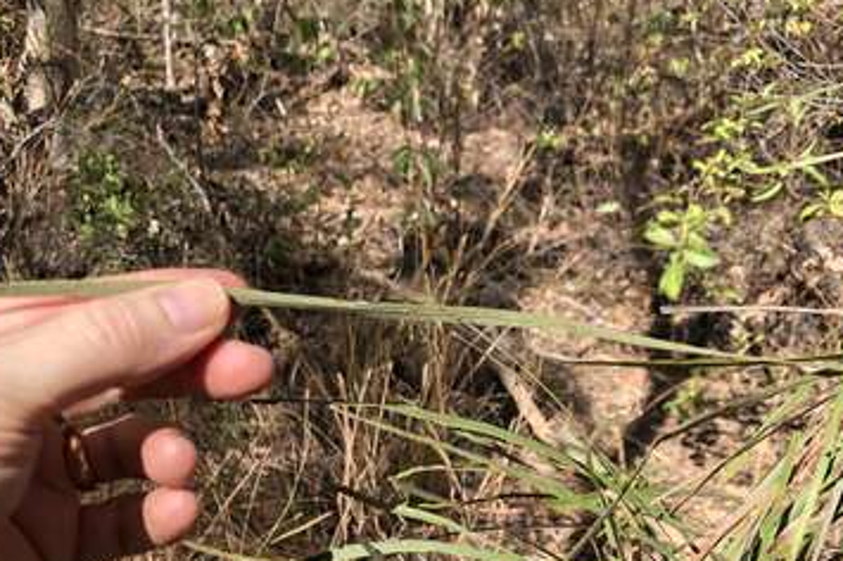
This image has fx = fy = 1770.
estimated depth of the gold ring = 43.1 cm
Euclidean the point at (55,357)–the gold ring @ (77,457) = 7.2 cm
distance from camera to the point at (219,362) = 39.3 cm
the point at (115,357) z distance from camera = 36.6 cm
